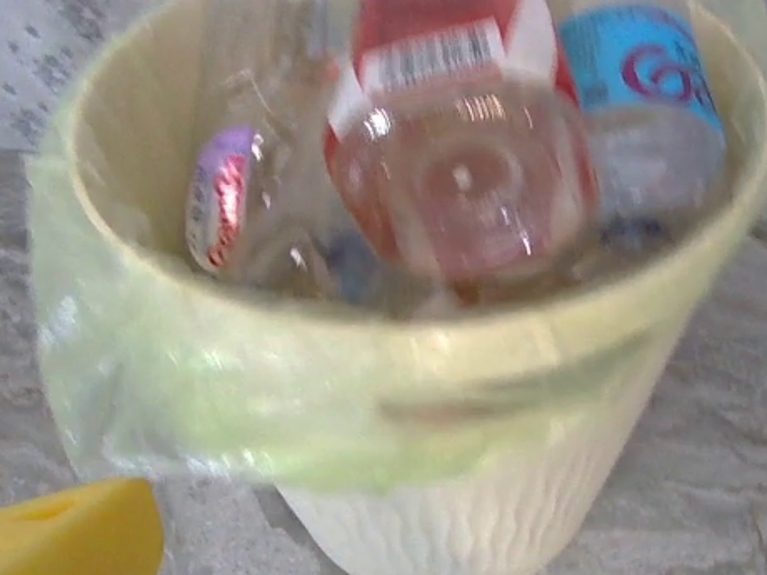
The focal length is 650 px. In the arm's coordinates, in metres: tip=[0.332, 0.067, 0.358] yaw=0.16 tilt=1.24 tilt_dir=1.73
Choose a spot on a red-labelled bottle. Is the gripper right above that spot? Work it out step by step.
Red-labelled bottle: pixel (459, 142)
Going straight down, the gripper lands: below the image
Error right in the image ≈ -0.004 m
Error up in the image ≈ 0.091 m
Image right, in the arm's axes = (cos(yaw), sin(yaw)) = (cos(0.16), sin(0.16)) = (0.987, 0.159)
Image up, in the arm's axes = (-sin(yaw), cos(yaw)) = (-0.159, 0.987)
Move = error right * image right + error up * image up = -0.004 * (0.987, 0.159) + 0.091 * (-0.159, 0.987) = (-0.018, 0.089) m
Target = tip + move = (0.332, 0.067) + (-0.018, 0.089) = (0.314, 0.156) m
Length of the move = sqrt((-0.018)^2 + 0.089^2) = 0.091 m
Lined up (within 0.02 m)? 0.091 >= 0.02, so no
